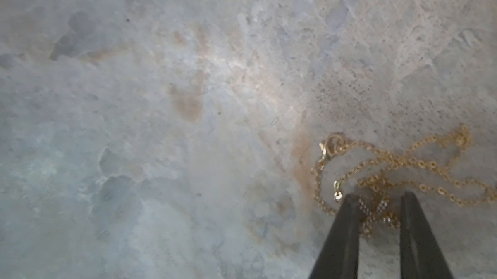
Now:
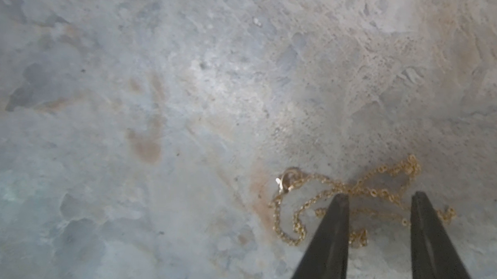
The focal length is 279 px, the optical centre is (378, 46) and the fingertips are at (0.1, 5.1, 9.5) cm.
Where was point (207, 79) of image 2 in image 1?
[253, 34]
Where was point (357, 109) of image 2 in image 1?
[408, 72]
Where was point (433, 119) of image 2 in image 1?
[489, 87]
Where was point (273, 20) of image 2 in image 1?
out of view
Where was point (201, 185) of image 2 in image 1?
[242, 146]
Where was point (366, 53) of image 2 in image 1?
[422, 11]
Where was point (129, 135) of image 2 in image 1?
[170, 90]
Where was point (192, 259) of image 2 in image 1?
[228, 224]
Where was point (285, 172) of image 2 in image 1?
[329, 137]
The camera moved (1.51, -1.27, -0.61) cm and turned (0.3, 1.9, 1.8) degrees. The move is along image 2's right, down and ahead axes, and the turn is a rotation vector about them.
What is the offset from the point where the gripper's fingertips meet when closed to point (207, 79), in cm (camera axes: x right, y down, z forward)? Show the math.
In image 1: (253, 34)
Lens distortion: small, but non-square pixels can throw off triangulation
Depth by eye ≈ 9.7 cm
Right of the camera = (x - centre x) * depth / focal length = (207 - 378) * 9.7 / 279 = -5.9 cm
Down from the camera = (y - centre y) * depth / focal length = (79 - 46) * 9.7 / 279 = 1.1 cm
Offset = (right, down, depth) - fingertips = (-5.9, 1.1, 9.7) - (0.1, 5.1, 9.5) = (-6.0, -4.0, 0.2) cm
Would closing now pinch that exact spot? no
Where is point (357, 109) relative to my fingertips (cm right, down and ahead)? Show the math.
In image 1: (408, 72)
Lens distortion: small
With the camera's turn undone = (408, 72) rotated by (-0.3, -1.9, -1.8) degrees = (400, 73)
Disparity in x = 400 - 357 = 43 px
Pixels from centre = 400 - 378 = 22 px
Depth = (focal length * move right - pixels from centre * move ahead) / disparity = (279 * 1.51 - 22 * (-0.61)) / 43 = (421.29 - (-13.42)) / 43 = 434.71 / 43 = 10.1 cm
Right of the camera ≈ -0.8 cm
Down from the camera ≈ 2.1 cm
Offset = (right, down, depth) - fingertips = (-0.8, 2.1, 10.1) - (0.1, 5.1, 9.5) = (-0.9, -3.0, 0.6) cm
Would closing now pinch that exact spot? no
